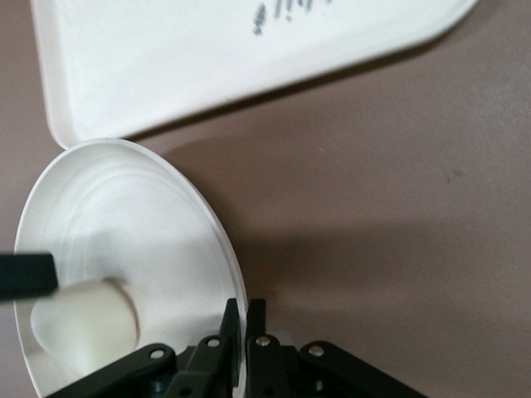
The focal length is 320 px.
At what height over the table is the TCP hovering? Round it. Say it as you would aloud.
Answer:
Three centimetres
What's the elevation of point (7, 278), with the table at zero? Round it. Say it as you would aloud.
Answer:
Eight centimetres
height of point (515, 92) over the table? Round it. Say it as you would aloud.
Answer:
Zero centimetres
